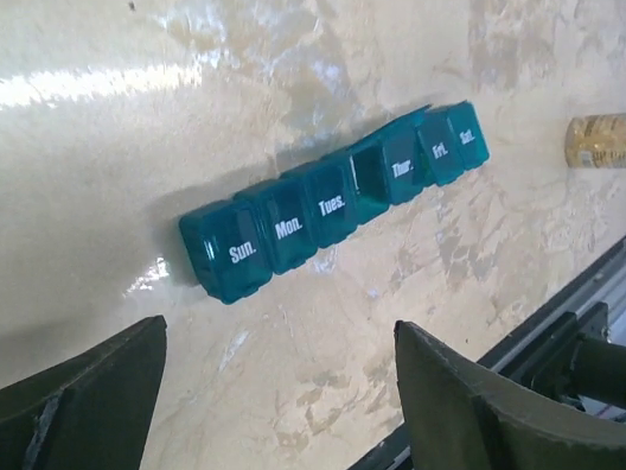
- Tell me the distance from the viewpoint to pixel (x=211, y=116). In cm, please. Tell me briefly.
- 20.5 cm, roughly.
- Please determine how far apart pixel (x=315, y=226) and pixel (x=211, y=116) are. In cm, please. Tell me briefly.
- Looks like 6.8 cm.
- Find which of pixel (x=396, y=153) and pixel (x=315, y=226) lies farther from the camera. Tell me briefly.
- Pixel (x=396, y=153) is farther.
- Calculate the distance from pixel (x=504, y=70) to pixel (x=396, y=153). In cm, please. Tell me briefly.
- Close to 17.2 cm.
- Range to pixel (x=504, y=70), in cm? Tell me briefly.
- About 36.4 cm.
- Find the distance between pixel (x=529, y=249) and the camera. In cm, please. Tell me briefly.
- I'd estimate 43.1 cm.
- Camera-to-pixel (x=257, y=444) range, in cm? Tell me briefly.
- I'd say 24.2 cm.
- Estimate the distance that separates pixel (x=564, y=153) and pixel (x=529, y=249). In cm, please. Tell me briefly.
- I'd say 10.7 cm.
